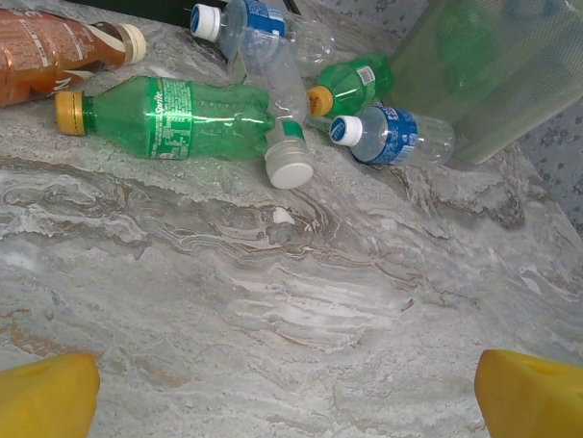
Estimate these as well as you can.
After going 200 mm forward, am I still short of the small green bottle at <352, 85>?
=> yes
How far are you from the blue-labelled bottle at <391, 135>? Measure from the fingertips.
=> 352 mm
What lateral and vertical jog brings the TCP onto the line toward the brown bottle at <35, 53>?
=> left by 163 mm and up by 72 mm
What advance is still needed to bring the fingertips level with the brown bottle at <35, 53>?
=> 199 mm
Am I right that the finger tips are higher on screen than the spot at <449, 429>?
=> yes
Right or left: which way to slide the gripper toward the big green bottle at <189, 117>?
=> left
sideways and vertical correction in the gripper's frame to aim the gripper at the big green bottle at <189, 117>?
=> left by 70 mm and up by 28 mm
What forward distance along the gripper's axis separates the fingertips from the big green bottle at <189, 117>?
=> 216 mm
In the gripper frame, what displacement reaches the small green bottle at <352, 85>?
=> right by 74 mm, up by 39 mm and forward by 375 mm
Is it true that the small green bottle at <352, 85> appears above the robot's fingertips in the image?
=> yes
